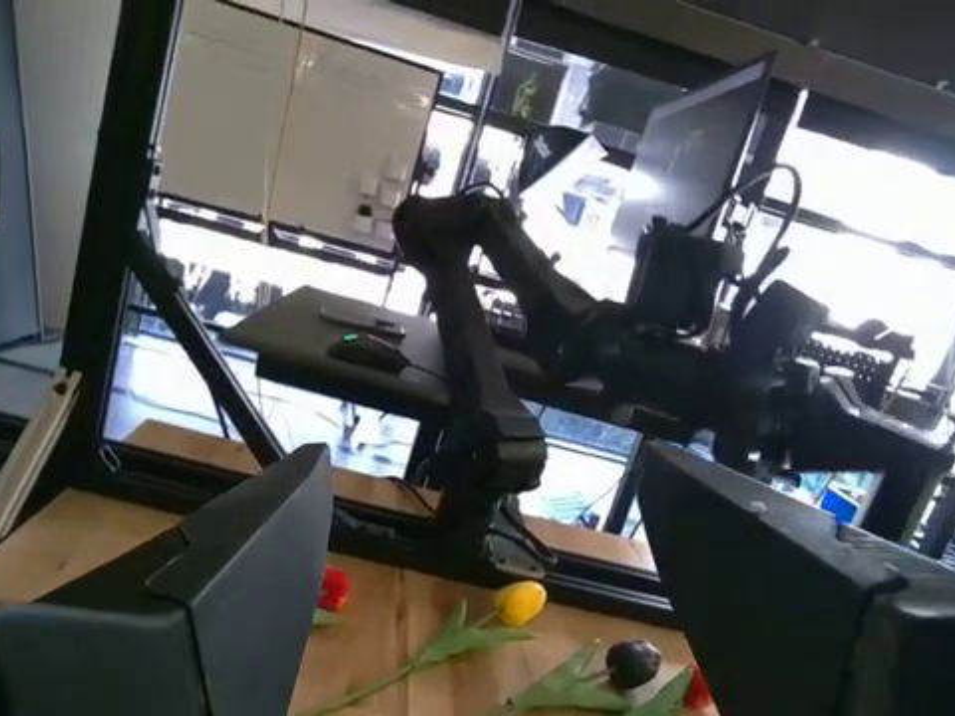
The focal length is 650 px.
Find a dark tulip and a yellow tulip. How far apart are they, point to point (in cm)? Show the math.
Dark tulip: pixel (631, 655), depth ≈ 53.0 cm
Yellow tulip: pixel (522, 597), depth ≈ 55.9 cm
Gap in the image plane ≈ 9.5 cm
Depth gap = 55.9 − 53.0 = 2.9 cm
Distance = √(gap in the image plane² + depth gap²) = √(9.5² + 2.9²) = 9.9 cm
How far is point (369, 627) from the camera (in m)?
0.506
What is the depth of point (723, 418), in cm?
42.4
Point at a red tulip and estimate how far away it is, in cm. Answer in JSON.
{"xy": [339, 595], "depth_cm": 50.6}
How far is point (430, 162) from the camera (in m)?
2.919
